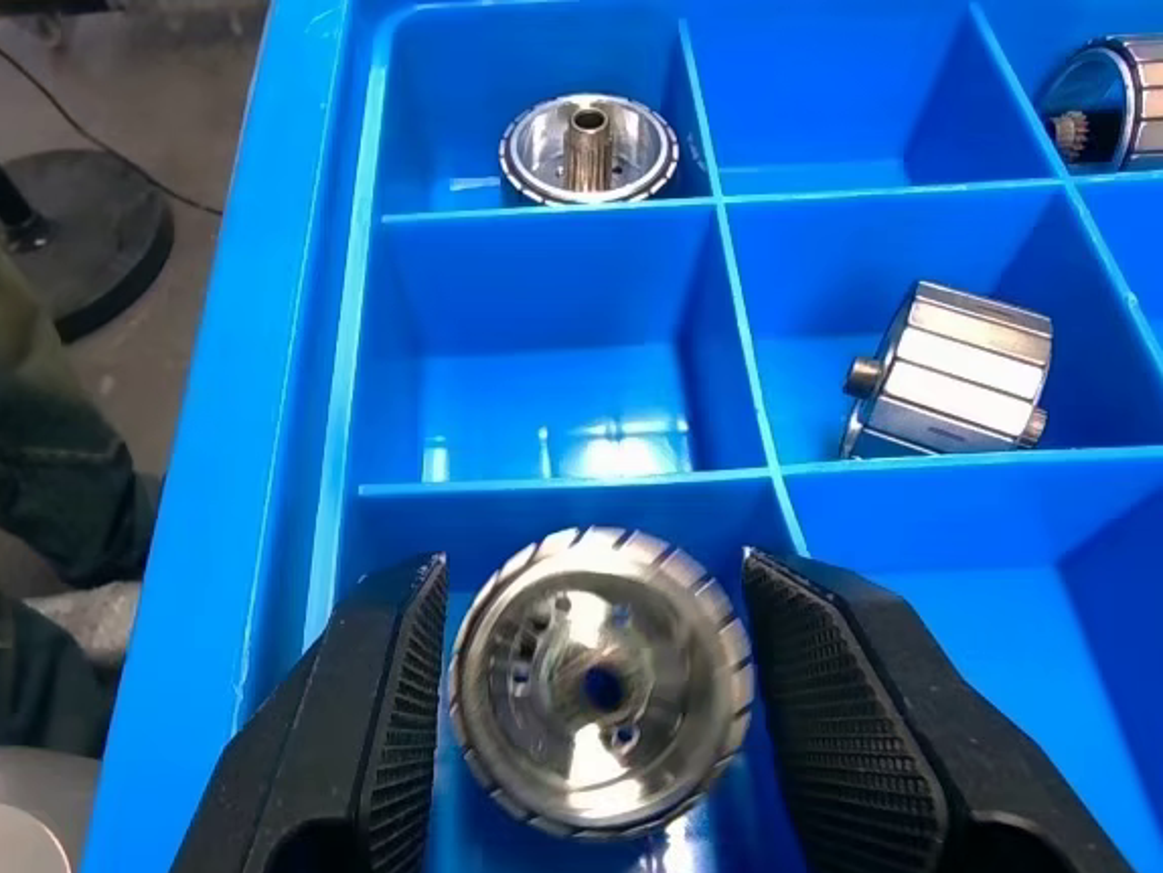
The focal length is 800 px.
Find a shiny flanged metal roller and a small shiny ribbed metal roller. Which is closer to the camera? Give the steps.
Shiny flanged metal roller: pixel (602, 669), depth ≈ 10.1 cm
Small shiny ribbed metal roller: pixel (1103, 106), depth ≈ 14.7 cm
Compare the depths: 10.1 < 14.7
Closer: shiny flanged metal roller
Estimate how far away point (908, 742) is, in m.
0.063
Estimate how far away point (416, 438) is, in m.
0.149
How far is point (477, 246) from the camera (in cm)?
13.7
